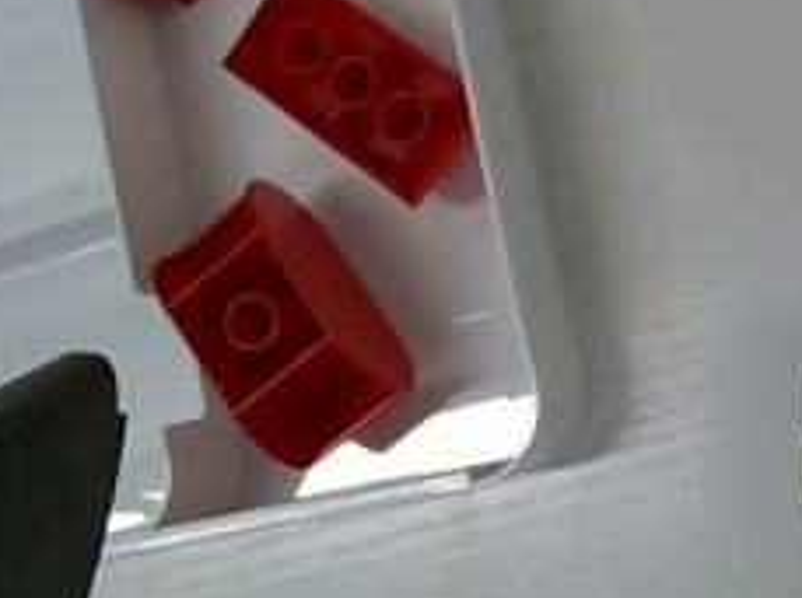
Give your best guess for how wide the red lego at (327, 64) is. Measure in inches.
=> I'd estimate 1.2in.
